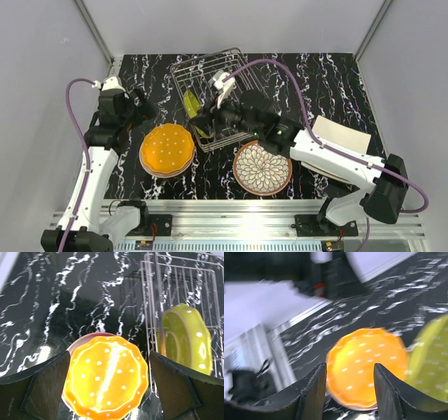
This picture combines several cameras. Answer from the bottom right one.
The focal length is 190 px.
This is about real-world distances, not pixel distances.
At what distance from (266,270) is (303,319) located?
408mm

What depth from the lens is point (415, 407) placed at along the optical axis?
6.1cm

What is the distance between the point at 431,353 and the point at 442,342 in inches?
1.32

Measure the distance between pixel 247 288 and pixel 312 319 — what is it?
211 mm

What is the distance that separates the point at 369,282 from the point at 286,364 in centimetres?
37.3

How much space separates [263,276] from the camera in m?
0.240

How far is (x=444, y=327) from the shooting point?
0.913 feet

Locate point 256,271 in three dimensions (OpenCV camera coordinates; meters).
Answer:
(-0.092, -0.075, 0.231)

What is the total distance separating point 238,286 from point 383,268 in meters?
0.464

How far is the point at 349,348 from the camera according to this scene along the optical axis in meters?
0.486

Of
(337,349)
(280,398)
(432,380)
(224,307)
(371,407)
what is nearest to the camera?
(280,398)

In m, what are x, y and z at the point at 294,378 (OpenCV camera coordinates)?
(-0.111, 0.116, 0.527)

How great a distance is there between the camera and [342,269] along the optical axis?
10.14 inches

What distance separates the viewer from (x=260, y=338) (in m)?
0.654

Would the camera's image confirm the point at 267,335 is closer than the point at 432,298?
No

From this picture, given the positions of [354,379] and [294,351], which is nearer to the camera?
[354,379]

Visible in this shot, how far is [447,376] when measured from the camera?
33.8 centimetres

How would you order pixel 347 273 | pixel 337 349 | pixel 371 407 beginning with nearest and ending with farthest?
pixel 347 273
pixel 371 407
pixel 337 349

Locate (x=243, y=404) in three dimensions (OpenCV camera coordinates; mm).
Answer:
(-179, 134, 381)

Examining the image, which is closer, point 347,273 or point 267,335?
point 347,273

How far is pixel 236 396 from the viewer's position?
371mm

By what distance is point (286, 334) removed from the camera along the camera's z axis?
62.8 cm

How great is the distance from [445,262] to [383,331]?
0.348 m
